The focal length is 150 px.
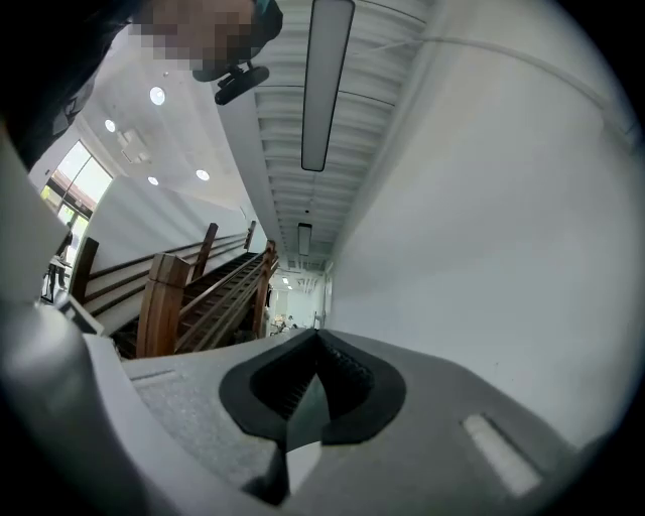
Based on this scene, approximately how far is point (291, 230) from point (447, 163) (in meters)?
2.602

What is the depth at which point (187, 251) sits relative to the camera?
2434 mm

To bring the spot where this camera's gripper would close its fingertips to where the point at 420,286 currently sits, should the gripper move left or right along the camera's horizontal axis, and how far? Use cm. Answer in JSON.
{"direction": "right", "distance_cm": 46.5}

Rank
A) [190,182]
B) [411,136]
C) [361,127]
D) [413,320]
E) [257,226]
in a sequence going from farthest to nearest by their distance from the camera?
[257,226] > [190,182] > [361,127] > [411,136] > [413,320]

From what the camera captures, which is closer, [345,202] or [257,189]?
[257,189]

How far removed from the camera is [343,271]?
2.109m

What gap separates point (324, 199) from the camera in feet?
6.481

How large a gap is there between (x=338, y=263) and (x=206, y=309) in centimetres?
210.8

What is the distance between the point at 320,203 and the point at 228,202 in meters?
2.231

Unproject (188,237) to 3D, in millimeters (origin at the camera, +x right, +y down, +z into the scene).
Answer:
(-2537, -346, 2433)

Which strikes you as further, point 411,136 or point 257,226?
point 257,226

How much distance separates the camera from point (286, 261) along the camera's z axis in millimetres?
3966

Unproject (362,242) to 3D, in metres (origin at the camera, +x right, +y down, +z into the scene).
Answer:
(0.442, -0.125, 1.469)

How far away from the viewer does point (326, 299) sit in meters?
3.260

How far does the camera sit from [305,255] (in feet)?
10.222

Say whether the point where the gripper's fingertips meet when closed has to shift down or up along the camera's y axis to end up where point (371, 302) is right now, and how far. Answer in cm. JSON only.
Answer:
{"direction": "down", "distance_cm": 31.6}

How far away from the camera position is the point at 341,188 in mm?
1774

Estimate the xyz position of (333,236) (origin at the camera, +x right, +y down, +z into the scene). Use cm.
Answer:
(29.2, -36.2, 290.4)

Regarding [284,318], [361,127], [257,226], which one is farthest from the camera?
[257,226]

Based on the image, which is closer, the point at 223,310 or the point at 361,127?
the point at 361,127

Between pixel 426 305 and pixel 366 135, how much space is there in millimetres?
1406

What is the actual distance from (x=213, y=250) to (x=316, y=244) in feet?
8.137

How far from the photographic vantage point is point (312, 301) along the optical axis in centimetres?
384.2

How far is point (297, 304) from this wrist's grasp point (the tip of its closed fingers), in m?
3.909

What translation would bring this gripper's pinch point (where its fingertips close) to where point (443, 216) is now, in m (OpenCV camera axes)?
(0.502, -0.206, 0.377)

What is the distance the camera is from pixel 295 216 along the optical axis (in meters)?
2.412

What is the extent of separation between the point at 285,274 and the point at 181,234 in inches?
100.94
